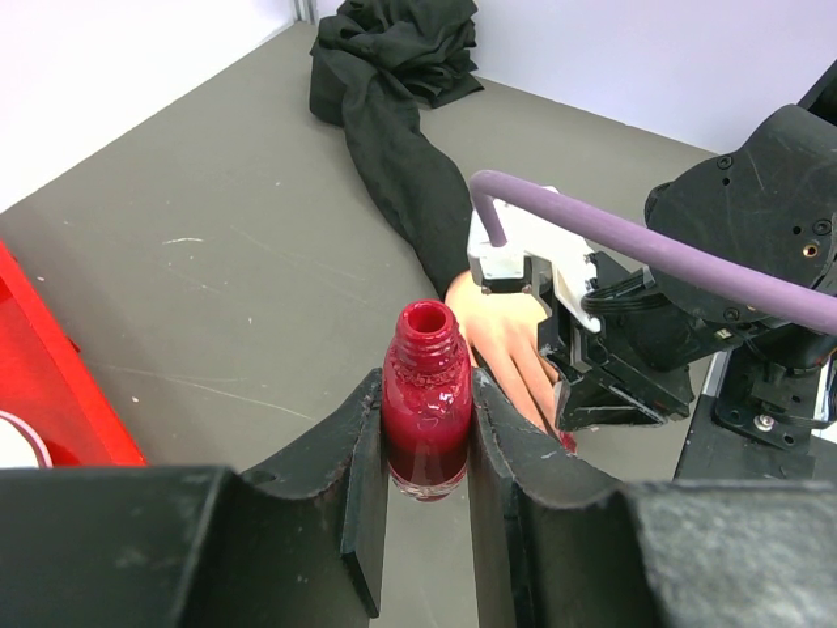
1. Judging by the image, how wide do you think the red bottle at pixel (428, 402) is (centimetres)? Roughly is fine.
2 cm
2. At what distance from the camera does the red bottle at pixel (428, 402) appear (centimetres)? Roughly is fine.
10 cm
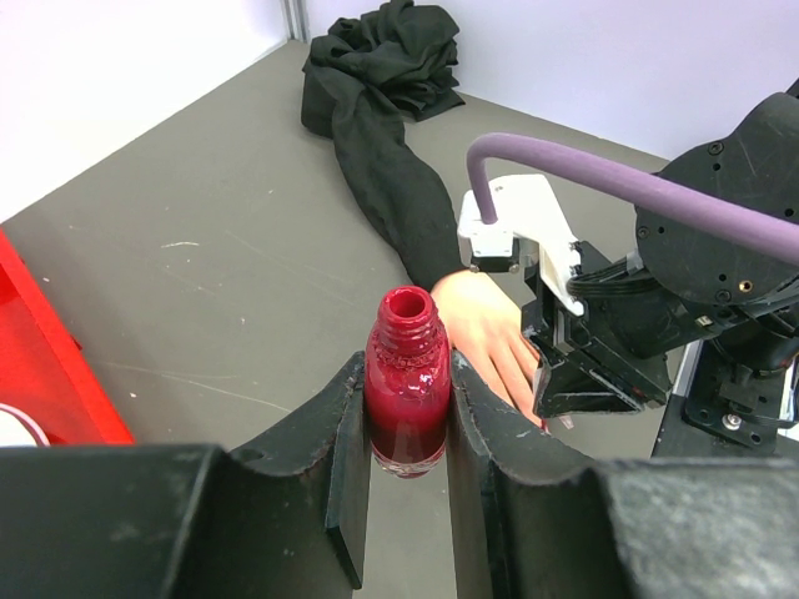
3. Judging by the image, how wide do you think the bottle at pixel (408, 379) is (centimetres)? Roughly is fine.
2 cm
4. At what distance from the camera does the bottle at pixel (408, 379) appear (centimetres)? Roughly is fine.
10 cm
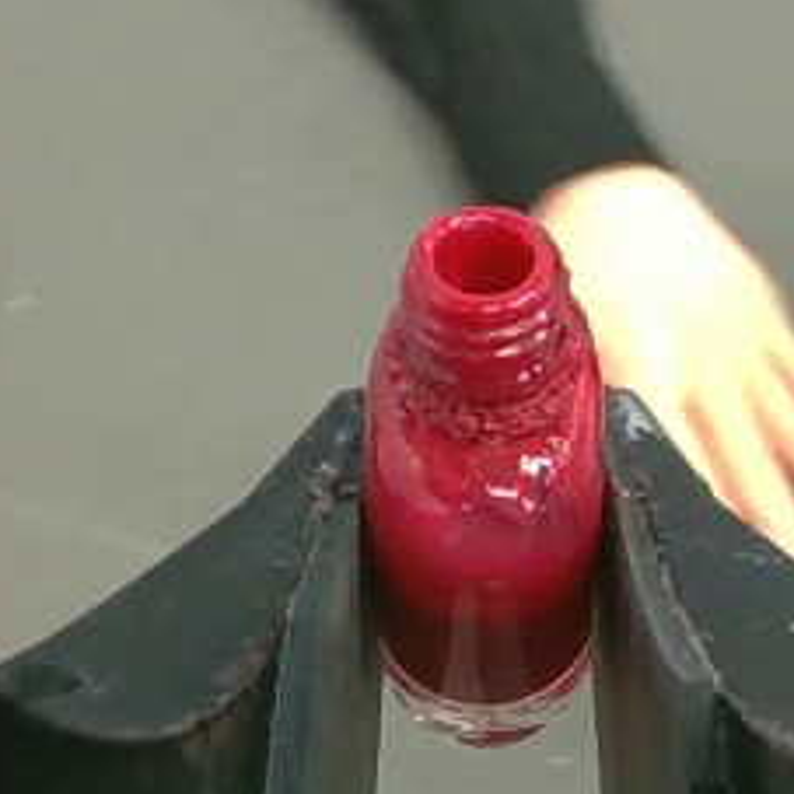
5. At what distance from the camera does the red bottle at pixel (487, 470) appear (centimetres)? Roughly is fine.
10 cm
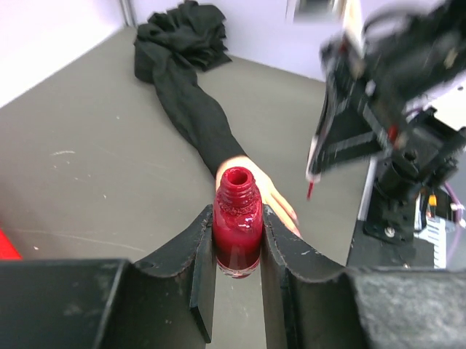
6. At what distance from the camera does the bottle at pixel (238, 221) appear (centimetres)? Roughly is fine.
10 cm
